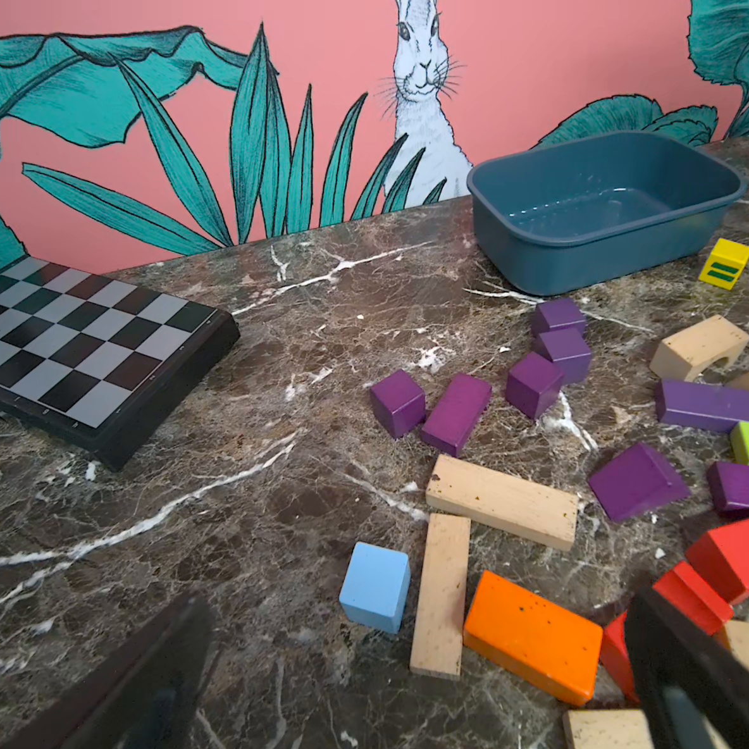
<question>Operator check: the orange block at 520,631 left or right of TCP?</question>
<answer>right</answer>
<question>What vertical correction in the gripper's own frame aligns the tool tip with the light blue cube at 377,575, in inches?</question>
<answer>down 3.9 inches</answer>
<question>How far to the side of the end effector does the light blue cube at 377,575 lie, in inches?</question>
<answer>left 0.8 inches</answer>
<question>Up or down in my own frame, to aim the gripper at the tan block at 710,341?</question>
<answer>down</answer>
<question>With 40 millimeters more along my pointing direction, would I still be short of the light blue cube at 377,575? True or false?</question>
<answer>true</answer>
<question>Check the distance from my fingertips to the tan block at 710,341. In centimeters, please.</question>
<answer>31.7 centimeters</answer>
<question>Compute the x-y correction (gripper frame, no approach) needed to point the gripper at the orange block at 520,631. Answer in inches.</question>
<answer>right 2.0 inches, then down 4.1 inches</answer>
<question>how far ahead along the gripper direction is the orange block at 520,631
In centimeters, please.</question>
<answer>6.3 centimeters</answer>
